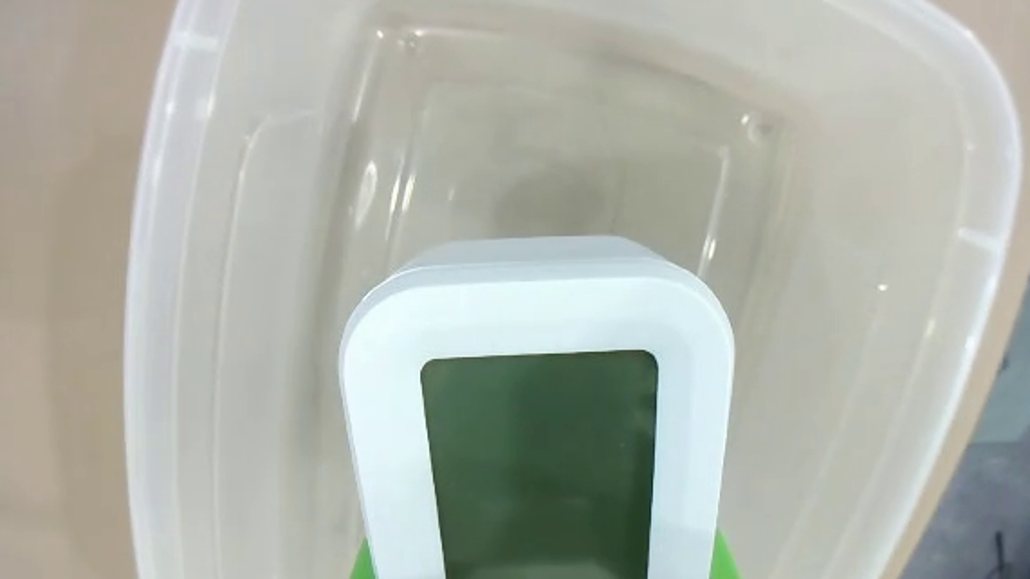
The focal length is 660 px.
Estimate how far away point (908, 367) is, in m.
0.174
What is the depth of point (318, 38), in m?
0.200
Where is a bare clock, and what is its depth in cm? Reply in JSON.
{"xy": [536, 523], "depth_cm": 10.9}
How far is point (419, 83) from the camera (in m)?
0.216
